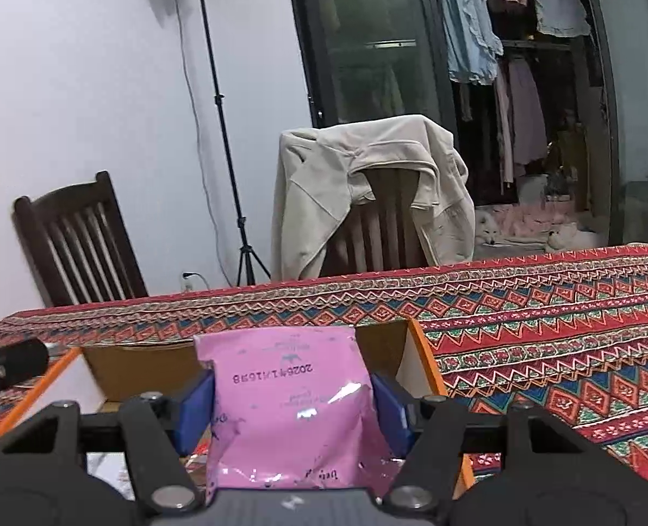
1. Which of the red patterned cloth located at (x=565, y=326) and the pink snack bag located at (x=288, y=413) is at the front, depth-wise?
the pink snack bag
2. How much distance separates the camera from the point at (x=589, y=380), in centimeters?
roughly 30.3 cm
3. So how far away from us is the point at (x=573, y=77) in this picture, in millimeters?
roughly 2977 mm
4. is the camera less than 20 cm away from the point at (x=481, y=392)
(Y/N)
N
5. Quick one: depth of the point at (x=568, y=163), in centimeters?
roughly 324.0 cm
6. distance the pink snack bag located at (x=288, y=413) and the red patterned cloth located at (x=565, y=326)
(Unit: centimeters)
roughly 39.8 cm
